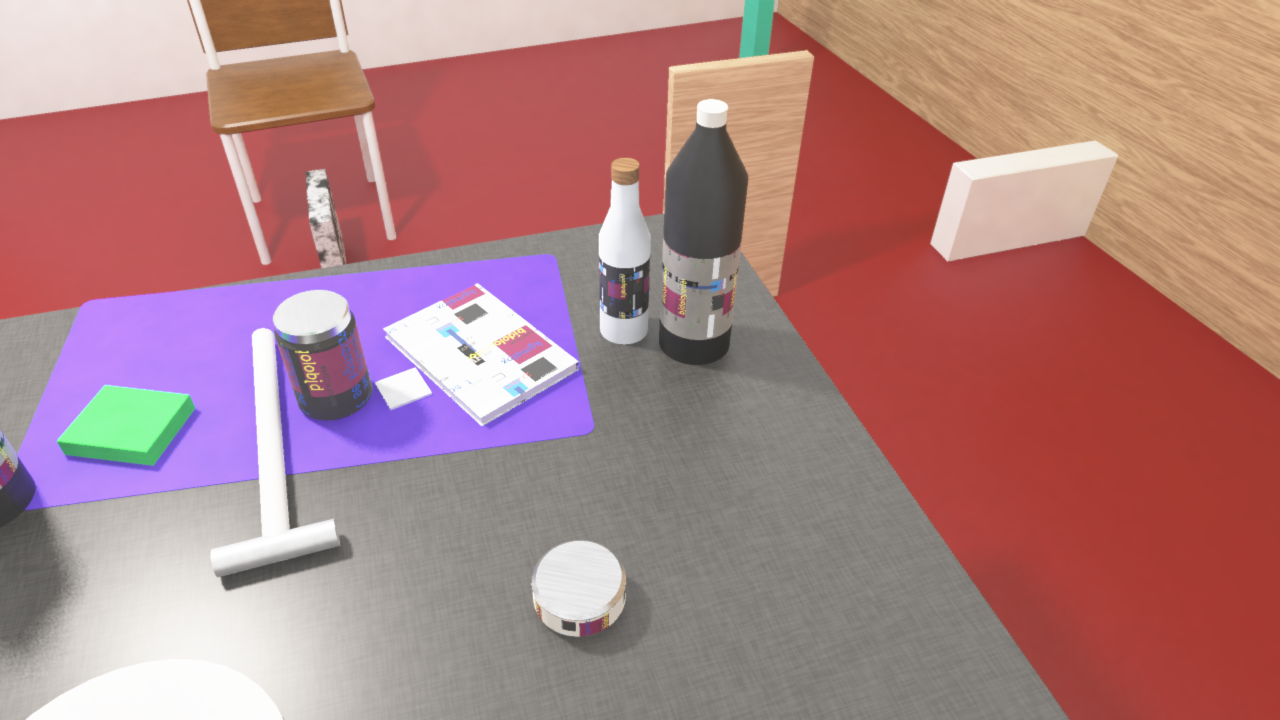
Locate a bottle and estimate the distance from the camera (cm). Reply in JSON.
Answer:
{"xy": [702, 241], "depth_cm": 94.4}

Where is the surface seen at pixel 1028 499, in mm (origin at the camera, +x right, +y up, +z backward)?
(906, -325, -2059)

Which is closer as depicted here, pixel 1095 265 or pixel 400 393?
pixel 400 393

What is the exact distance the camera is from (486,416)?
978 millimetres

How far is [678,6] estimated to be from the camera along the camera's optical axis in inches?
162.11

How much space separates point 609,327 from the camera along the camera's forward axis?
3.536 ft

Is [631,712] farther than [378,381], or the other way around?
[378,381]

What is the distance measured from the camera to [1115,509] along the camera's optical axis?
6.699ft

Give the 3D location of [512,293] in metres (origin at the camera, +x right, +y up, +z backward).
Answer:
(-0.167, 0.087, -1.159)

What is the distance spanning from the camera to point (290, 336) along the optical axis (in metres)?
0.899

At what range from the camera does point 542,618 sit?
79.0cm

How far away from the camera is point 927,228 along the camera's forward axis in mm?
2911

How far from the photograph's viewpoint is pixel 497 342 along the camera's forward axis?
41.88 inches

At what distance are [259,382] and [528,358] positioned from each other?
30.1 centimetres

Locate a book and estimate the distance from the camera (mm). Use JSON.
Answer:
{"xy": [481, 353], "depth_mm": 1048}

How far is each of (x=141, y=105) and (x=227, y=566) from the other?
3305mm

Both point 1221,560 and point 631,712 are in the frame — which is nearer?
point 631,712

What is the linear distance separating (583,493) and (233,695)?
0.360 m

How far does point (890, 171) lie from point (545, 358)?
2.466 meters
